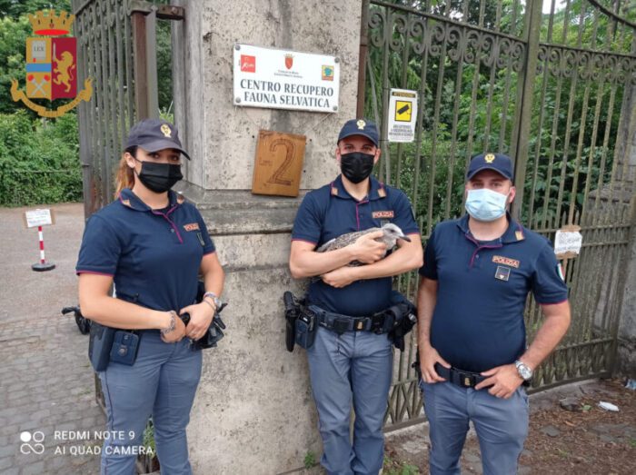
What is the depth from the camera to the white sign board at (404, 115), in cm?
320.3
